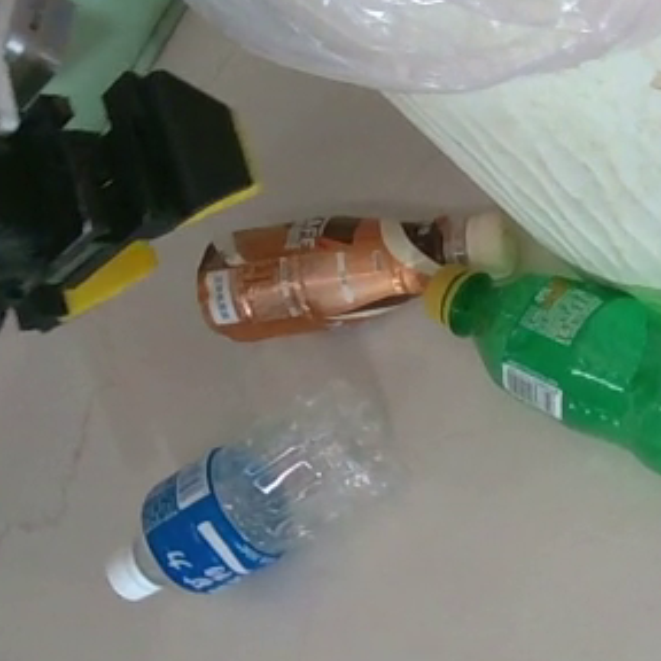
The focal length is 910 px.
1. Knock the green bottle at (577,352) into the blue-labelled bottle at (230,512): which way does the blue-labelled bottle at (230,512) go on camera, right or left?
left
2. In image coordinates where y increases downward, which object has the bigger y value: the green bottle at (577,352) or the blue-labelled bottle at (230,512)?
the blue-labelled bottle
3. If a curtain were drawn across the photo starting from the right edge, would the green bottle at (577,352) be hidden before the centre is?
yes
4. From the middle of the image, which direction, left or right, should a sideways sweep go so that it meets the blue-labelled bottle at (230,512) on its way to the border?
left
5. After a quarter turn clockwise of the image, which of the blue-labelled bottle at (230,512) or the green bottle at (577,352) lies closer to the right edge?
the green bottle
